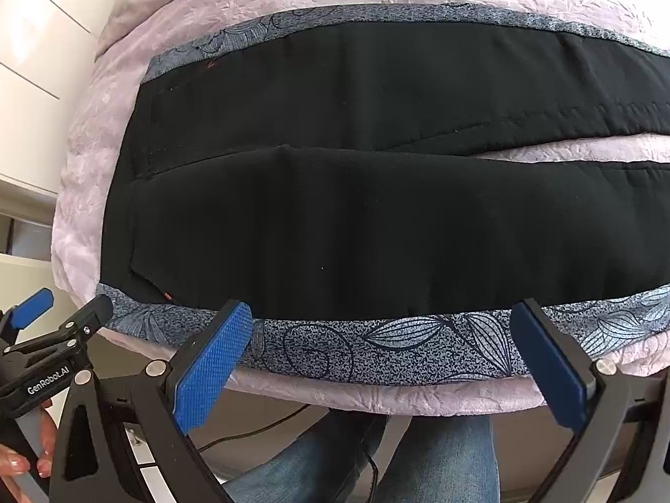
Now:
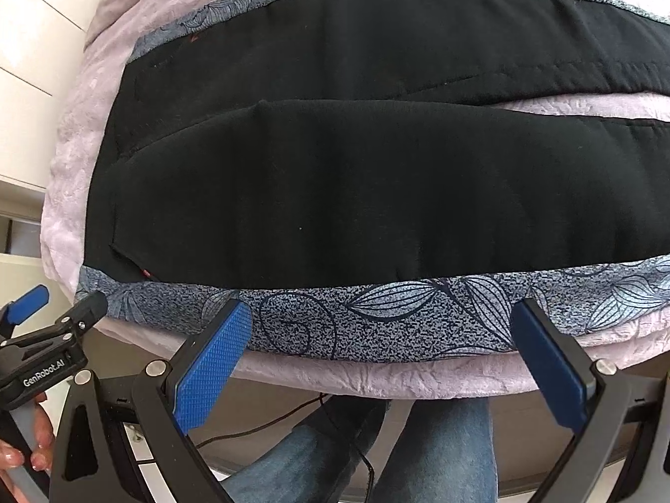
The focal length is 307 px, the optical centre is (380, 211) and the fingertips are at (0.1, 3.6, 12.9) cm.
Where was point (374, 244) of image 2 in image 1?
[389, 285]
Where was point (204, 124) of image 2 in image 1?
[227, 158]
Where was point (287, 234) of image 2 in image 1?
[311, 273]
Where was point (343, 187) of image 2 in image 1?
[364, 234]
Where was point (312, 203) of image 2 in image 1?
[334, 247]
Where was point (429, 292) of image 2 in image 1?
[436, 327]
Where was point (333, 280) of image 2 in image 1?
[351, 314]
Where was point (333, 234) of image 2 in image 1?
[353, 275]
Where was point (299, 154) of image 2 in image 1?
[324, 201]
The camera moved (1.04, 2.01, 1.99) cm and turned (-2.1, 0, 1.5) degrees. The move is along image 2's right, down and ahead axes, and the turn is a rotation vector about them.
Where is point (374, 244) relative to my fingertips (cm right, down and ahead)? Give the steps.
In image 1: (389, 285)
Lens distortion: small
With the camera's turn undone = (389, 285) rotated by (2.1, 0, -1.5) degrees = (391, 273)
Disparity in y = 273 - 244 = 29 px
Pixels from centre = 273 - 211 = 62 px
Depth = (focal length · move down - pixels from centre · move ahead) / disparity = (307 · 2.01 - 62 · 1.99) / 29 = (617.07 - 123.38) / 29 = 493.69 / 29 = 17.0 cm
Right of the camera = (x - centre x) · depth / focal length = (374 - 380) · 17.0 / 307 = -0.3 cm
Down from the camera = (y - centre y) · depth / focal length = (244 - 211) · 17.0 / 307 = 1.8 cm
From the fingertips = (right, down, depth) - fingertips = (-0.3, 1.8, 17.0) - (0.1, 3.6, 12.9) = (-0.4, -1.8, 4.1) cm
Between the fingers? no
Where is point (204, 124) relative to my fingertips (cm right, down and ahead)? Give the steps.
In image 1: (227, 158)
Lens distortion: too large to triangulate
Depth by eye ≈ 20.0 cm
Right of the camera ≈ -13.5 cm
Down from the camera ≈ -6.7 cm
From the fingertips = (right, down, depth) - fingertips = (-13.5, -6.7, 20.0) - (0.1, 3.6, 12.9) = (-13.6, -10.3, 7.1) cm
Between the fingers? no
